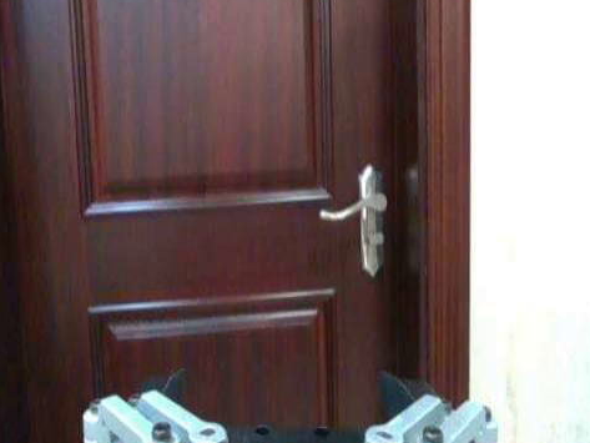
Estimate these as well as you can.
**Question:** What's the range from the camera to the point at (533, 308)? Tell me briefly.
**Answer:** It's about 67.4 cm away.

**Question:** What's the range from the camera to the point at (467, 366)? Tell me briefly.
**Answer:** It's about 64.0 cm away.

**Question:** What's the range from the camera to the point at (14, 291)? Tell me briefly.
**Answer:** It's about 63.3 cm away.

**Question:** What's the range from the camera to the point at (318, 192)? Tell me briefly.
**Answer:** It's about 71.5 cm away.

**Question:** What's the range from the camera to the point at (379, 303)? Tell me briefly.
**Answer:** It's about 73.3 cm away.

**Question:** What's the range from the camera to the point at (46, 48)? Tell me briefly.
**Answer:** It's about 64.3 cm away.

